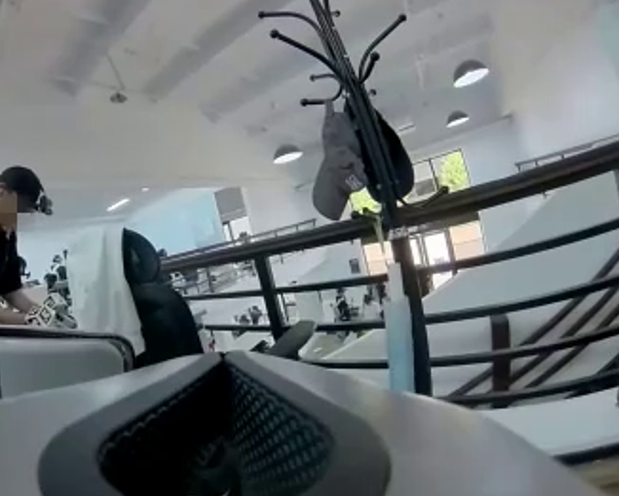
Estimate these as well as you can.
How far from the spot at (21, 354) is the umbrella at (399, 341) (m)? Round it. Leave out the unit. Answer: 0.7
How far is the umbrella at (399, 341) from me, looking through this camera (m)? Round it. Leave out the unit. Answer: 0.7
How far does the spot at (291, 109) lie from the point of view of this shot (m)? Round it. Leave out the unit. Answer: 5.2
